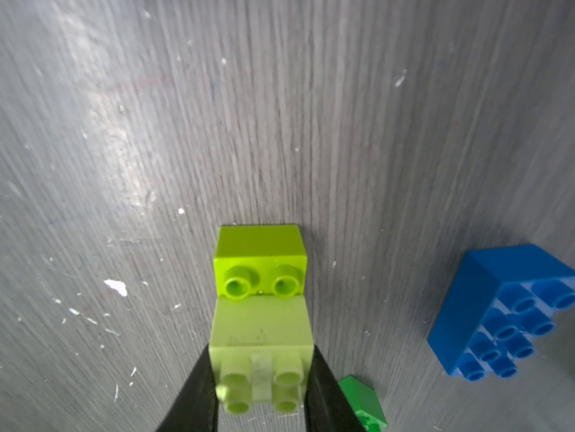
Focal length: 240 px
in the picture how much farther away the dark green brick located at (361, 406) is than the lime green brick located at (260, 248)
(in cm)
6.2
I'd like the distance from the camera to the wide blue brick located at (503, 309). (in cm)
10.7
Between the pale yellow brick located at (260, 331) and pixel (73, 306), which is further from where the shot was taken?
pixel (73, 306)
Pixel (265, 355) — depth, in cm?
7.2
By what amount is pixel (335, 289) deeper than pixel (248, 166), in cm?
3.4
